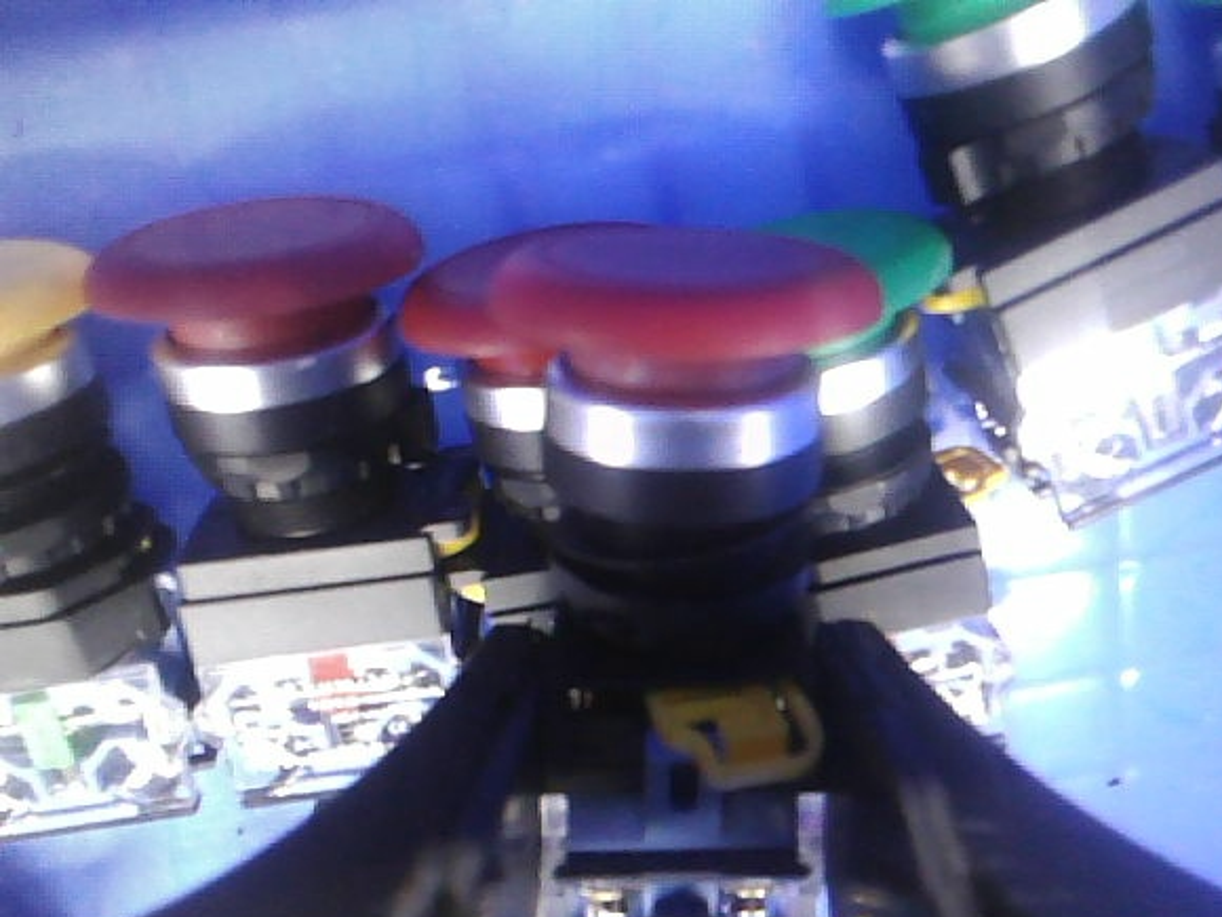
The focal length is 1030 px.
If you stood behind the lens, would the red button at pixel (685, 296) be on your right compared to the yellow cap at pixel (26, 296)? yes
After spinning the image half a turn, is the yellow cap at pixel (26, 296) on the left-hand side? no
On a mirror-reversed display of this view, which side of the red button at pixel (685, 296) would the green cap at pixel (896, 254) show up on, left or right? left
